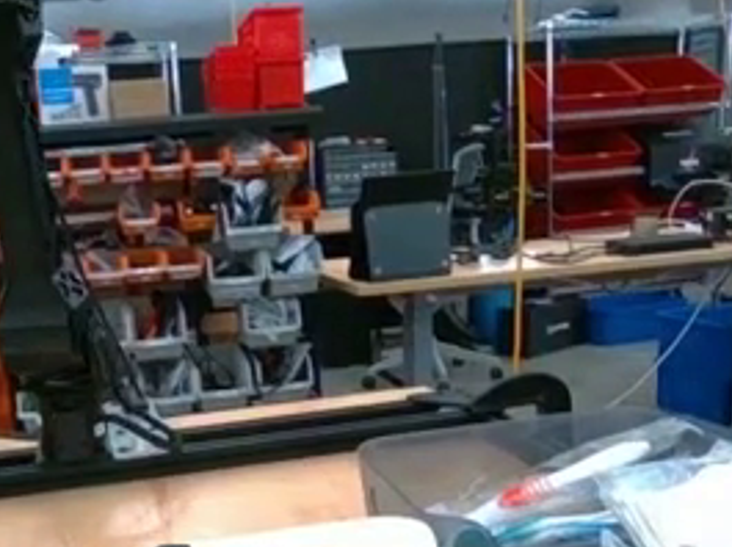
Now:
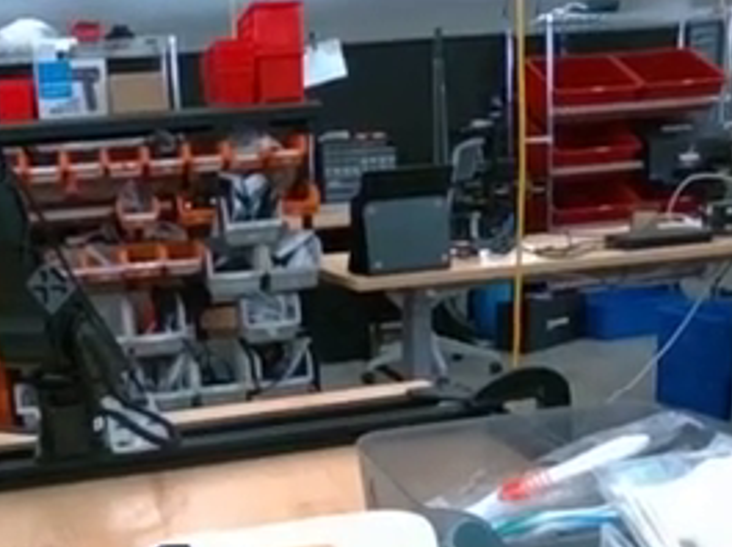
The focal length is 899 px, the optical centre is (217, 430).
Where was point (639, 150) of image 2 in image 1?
[640, 156]
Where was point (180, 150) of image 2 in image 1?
[181, 156]
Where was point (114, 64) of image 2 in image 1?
[115, 71]
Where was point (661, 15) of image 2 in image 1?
[661, 21]
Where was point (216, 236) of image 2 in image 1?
[217, 241]
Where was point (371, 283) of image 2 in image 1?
[372, 288]
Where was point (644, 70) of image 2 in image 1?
[645, 76]
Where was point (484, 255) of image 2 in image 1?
[485, 261]
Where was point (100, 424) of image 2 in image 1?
[102, 429]
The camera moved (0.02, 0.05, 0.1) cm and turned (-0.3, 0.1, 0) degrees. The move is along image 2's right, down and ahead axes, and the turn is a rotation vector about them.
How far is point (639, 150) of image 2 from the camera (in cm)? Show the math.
Same point in image 1: (640, 156)
Lens distortion: small
Corrected for the turn = (640, 156) rotated by (0.3, -0.1, 0) degrees = (639, 151)
Shift in y = 151 - 150 = 1 px, too small to triangulate
Estimated depth ≈ 476.8 cm
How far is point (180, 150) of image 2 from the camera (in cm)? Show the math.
Same point in image 1: (181, 156)
Lens distortion: small
Corrected for the turn = (181, 156) rotated by (0.3, -0.1, 0) degrees = (179, 151)
Shift in x = 179 - 180 = -1 px, too small to triangulate
Estimated depth ≈ 265.5 cm
